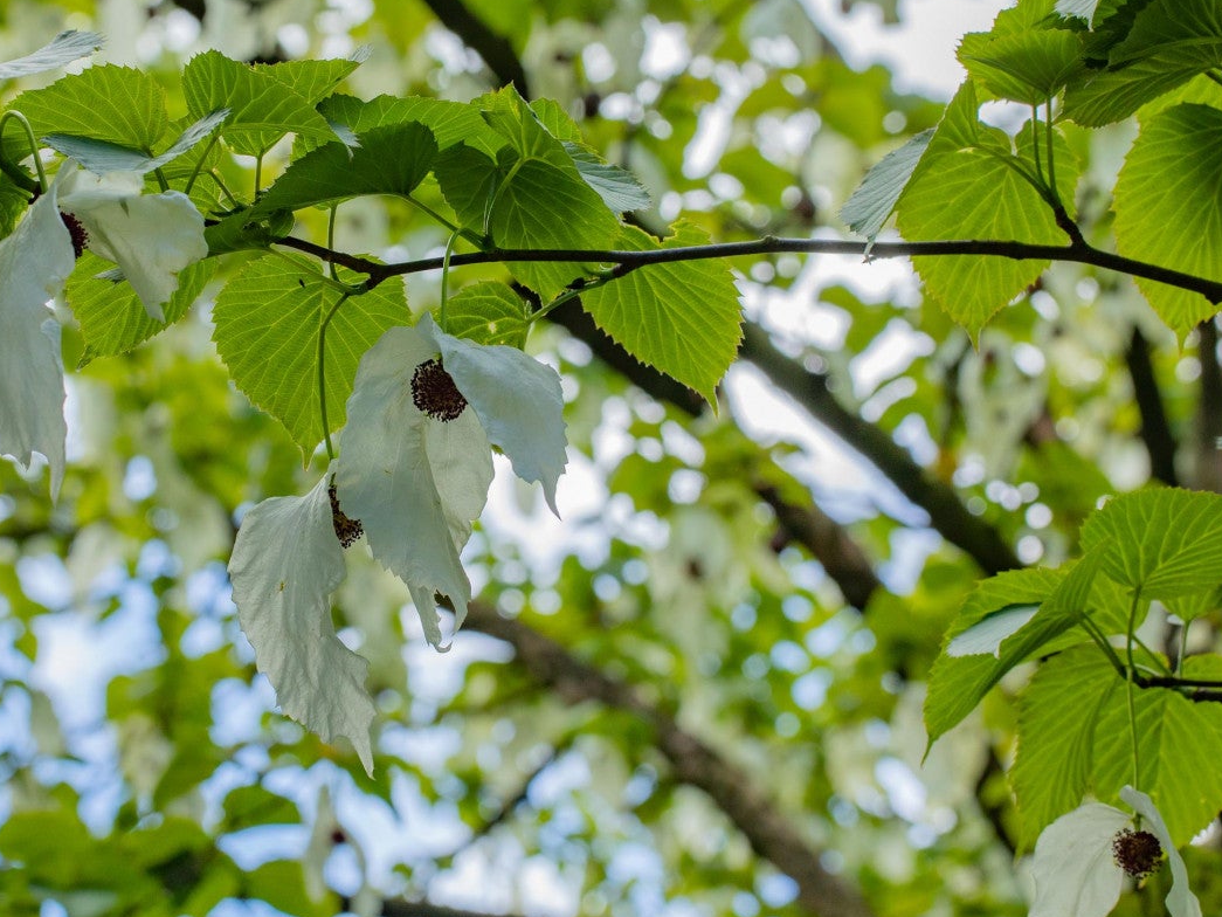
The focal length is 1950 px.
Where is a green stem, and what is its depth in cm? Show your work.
Position in the image: (322, 377)
Opposite edges: (326, 459), (343, 290)
Size in pixels = sqrt((343 - 326)**2 + (459 - 290)**2) = 170 px
Physical size ~ 6.9 cm
Distance from the camera = focal length * physical size / size in pixels = 1950 * 6.9 / 170 = 79.1 cm
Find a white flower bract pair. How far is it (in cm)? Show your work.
Position in the image: (392, 507)
Opposite edges: (274, 684), (505, 347)
Size in pixels = sqrt((505 - 274)**2 + (684 - 347)**2) = 409 px
Physical size ~ 15.5 cm
Distance from the camera = focal length * physical size / size in pixels = 1950 * 15.5 / 409 = 73.9 cm
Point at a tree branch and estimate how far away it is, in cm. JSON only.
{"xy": [908, 246], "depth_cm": 79.6}
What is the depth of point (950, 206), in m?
0.892
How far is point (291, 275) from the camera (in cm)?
80.6
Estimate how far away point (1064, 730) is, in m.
0.904
